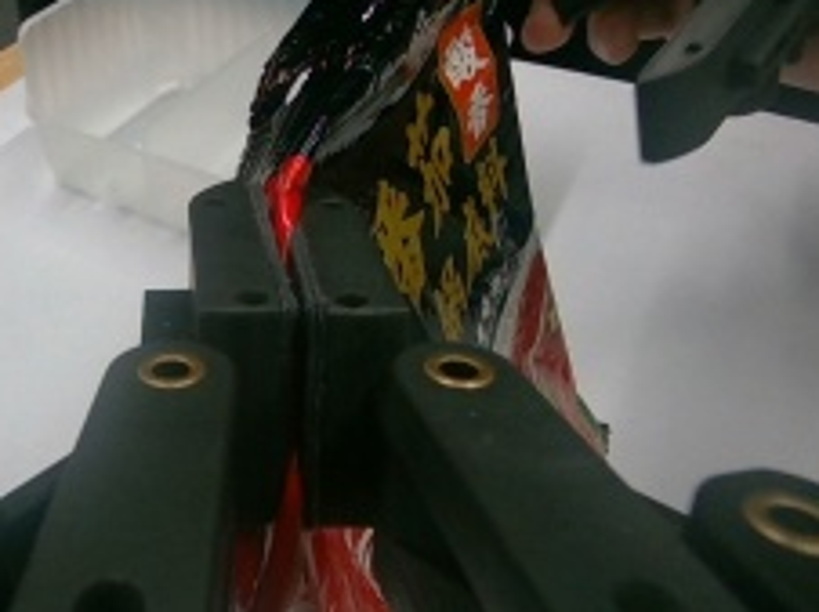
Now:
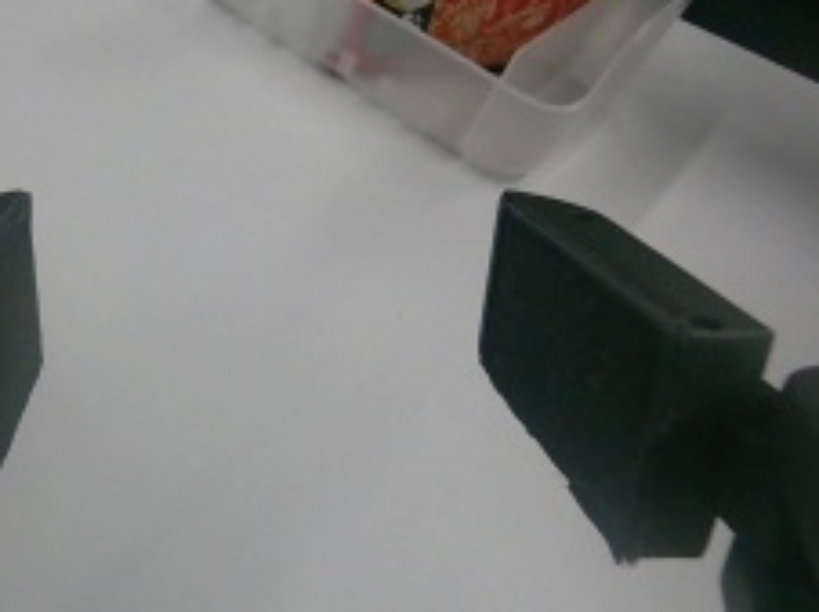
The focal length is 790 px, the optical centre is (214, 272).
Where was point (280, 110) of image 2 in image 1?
[134, 282]
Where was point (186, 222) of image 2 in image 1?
[43, 434]
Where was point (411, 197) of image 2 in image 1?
hidden
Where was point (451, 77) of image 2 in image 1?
hidden
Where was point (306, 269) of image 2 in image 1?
hidden
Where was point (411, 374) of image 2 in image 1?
hidden
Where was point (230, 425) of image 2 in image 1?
out of view
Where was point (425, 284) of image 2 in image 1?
hidden
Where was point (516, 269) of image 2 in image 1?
on the gripper
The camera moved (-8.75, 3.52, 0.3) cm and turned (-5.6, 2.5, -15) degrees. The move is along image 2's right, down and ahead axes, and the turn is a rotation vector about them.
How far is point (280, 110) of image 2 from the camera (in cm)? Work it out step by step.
In image 1: (134, 282)
Lens distortion: small
With the camera's turn undone = (134, 282) rotated by (5.6, -2.5, 15) degrees = (109, 180)
Disparity in x = 109 − 280 = -171 px
Pixels from centre = 109 − 214 = -105 px
Depth = (focal length × move right − pixels from centre × move ahead) / disparity = (790 × (-8.75) − (-105) × 0.3) / (-171) = (-6912.5 − (-31.5)) / (-171) = -6881 / (-171) = 40.2 cm
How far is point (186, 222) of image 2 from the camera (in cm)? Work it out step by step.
In image 1: (43, 434)
Lens distortion: small
With the camera's turn undone = (43, 434) rotated by (5.6, -2.5, 15) degrees = (-17, 303)
Disparity in x = -17 − 186 = -203 px
Pixels from centre = -17 − 214 = -231 px
Depth = (focal length × move right − pixels from centre × move ahead) / disparity = (790 × (-8.75) − (-231) × 0.3) / (-203) = (-6912.5 − (-69.3)) / (-203) = -6843.2 / (-203) = 33.7 cm
